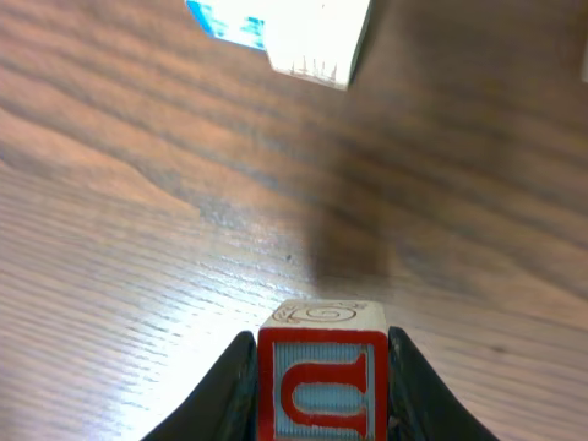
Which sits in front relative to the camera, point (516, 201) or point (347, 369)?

point (347, 369)

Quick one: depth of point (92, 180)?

about 6.5 inches

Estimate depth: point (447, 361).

about 6.0 inches

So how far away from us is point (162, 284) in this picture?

about 6.4 inches

